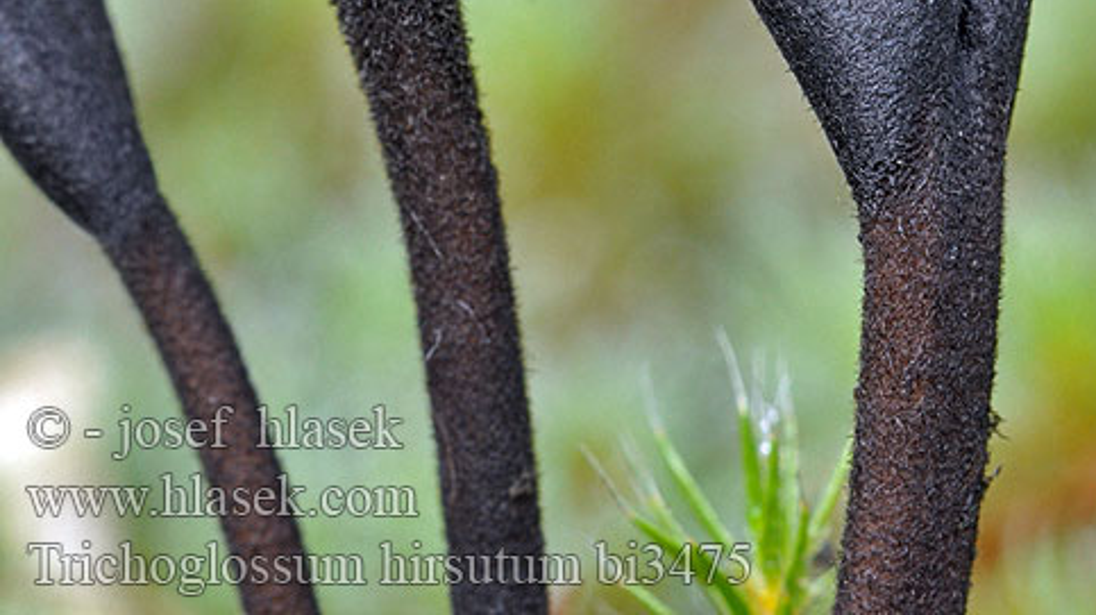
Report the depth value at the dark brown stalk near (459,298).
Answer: Close to 60 mm.
